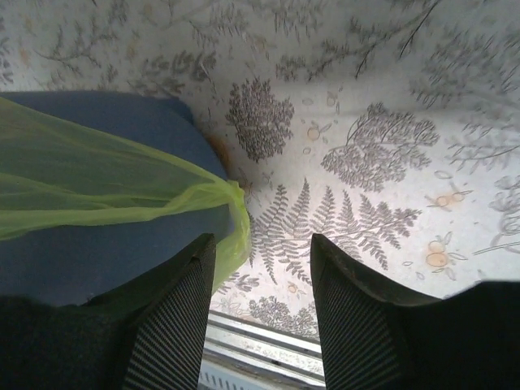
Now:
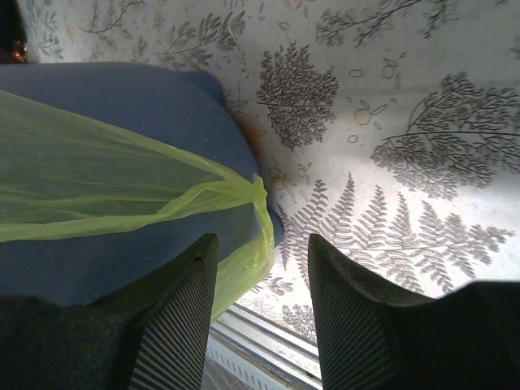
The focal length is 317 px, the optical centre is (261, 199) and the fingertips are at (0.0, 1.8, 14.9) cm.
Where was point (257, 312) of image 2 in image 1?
[225, 312]
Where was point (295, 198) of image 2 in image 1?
[260, 202]
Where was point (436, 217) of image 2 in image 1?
[371, 206]
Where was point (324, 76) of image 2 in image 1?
[283, 103]
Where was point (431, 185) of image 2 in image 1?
[366, 182]
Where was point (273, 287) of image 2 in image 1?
[240, 285]
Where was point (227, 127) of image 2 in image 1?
[200, 144]
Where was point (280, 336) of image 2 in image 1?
[248, 331]
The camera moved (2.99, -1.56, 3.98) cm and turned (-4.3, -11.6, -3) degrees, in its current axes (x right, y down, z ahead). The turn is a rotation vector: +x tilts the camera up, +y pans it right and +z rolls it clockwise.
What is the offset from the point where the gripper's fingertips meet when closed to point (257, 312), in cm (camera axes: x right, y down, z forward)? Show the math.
In image 1: (225, 312)
Lens distortion: small
Corrected for the turn = (225, 312) rotated by (4.3, 11.6, 3) degrees = (284, 285)
Shift in x = 284 - 257 = 27 px
Pixels from centre = 284 - 261 = 23 px
Depth = (focal length · move right - pixels from centre · move ahead) / shift = (317 · 2.99 - 23 · 3.98) / 27 = (947.83 - 91.54) / 27 = 856.29 / 27 = 31.7 cm
Right of the camera = (x - centre x) · depth / focal length = (257 - 261) · 31.7 / 317 = -0.4 cm
Down from the camera = (y - centre y) · depth / focal length = (312 - 199) · 31.7 / 317 = 11.3 cm
Offset = (right, down, depth) - fingertips = (-0.4, 11.3, 31.7) - (0.0, 1.8, 14.9) = (-0.4, 9.5, 16.8) cm
Between the fingers? no
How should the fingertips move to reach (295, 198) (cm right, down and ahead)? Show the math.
In image 1: (260, 202)
Lens distortion: small
Corrected for the turn = (260, 202) rotated by (4.3, 11.6, 3) degrees = (326, 180)
Shift in x = 326 - 295 = 31 px
Pixels from centre = 326 - 261 = 65 px
Depth = (focal length · move right - pixels from centre · move ahead) / shift = (317 · 2.99 - 65 · 3.98) / 31 = (947.83 - 258.7) / 31 = 689.13 / 31 = 22.2 cm
Right of the camera = (x - centre x) · depth / focal length = (295 - 261) · 22.2 / 317 = 2.4 cm
Down from the camera = (y - centre y) · depth / focal length = (198 - 199) · 22.2 / 317 = -0.1 cm
Offset = (right, down, depth) - fingertips = (2.4, -0.1, 22.2) - (0.0, 1.8, 14.9) = (2.4, -1.9, 7.3) cm
Between the fingers? no
